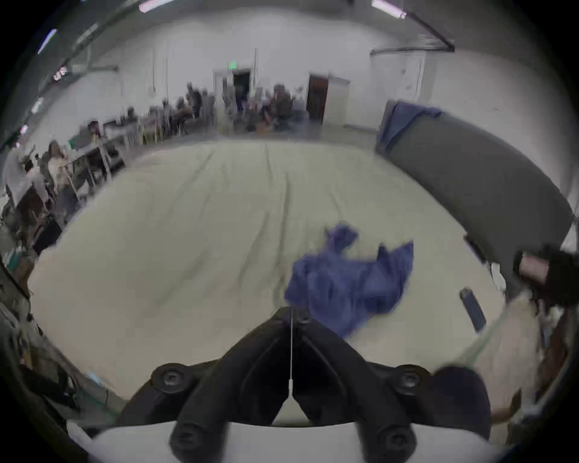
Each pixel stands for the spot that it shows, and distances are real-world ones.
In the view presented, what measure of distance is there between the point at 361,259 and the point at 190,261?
39.7cm

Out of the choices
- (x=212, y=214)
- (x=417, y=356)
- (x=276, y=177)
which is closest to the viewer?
(x=417, y=356)

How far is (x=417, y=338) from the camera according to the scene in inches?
9.52

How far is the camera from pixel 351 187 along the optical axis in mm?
637

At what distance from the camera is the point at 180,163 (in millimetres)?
750

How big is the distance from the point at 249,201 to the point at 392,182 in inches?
27.10

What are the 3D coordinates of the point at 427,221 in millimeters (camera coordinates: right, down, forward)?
(534, -41, 528)

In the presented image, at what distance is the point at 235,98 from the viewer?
286.0 centimetres

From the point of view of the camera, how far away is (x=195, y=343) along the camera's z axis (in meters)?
0.225

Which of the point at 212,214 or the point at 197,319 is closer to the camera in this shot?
the point at 197,319

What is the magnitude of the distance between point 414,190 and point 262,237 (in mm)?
788

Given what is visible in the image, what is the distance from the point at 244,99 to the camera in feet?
9.732

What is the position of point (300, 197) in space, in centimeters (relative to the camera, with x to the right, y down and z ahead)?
(3.4, -11.2, 55.2)

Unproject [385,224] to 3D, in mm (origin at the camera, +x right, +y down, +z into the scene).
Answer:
(305, -25, 492)

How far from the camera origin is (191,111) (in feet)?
11.018

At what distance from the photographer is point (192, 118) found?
3443 mm

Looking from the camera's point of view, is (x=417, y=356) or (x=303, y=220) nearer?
(x=417, y=356)

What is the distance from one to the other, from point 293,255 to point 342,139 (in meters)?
4.077

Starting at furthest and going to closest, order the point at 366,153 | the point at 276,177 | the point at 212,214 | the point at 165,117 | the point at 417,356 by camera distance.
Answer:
the point at 165,117
the point at 366,153
the point at 276,177
the point at 212,214
the point at 417,356

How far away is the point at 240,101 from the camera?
2956 millimetres

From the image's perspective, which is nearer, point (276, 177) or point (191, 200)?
point (191, 200)

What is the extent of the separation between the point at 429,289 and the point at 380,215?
0.286 metres

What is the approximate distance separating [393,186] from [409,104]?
0.738 meters
